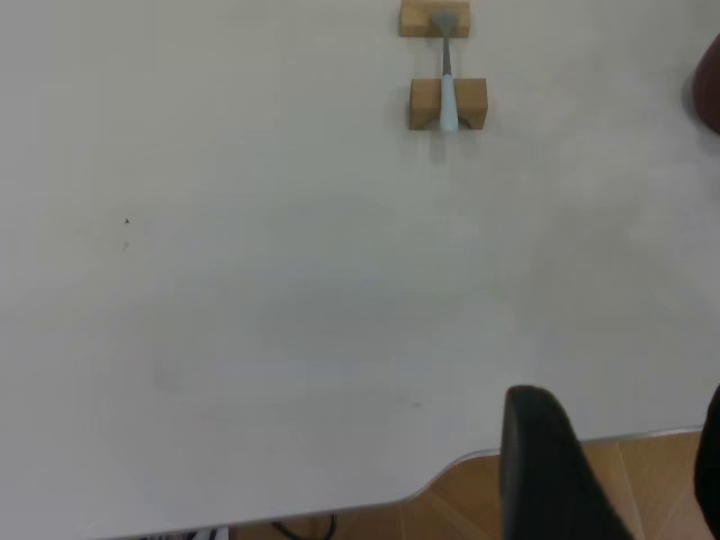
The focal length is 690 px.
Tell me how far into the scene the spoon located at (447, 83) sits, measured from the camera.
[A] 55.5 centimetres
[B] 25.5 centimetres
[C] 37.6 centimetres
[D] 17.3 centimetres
[A]
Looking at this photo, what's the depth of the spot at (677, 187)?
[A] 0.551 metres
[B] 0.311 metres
[A]
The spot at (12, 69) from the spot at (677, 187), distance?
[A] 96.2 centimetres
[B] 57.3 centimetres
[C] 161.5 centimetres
[B]
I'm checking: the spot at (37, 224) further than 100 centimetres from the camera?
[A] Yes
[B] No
[B]
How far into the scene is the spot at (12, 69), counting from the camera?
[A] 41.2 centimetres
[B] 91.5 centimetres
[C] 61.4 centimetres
[C]
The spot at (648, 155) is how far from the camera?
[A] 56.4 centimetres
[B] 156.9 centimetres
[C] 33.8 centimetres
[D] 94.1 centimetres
[A]
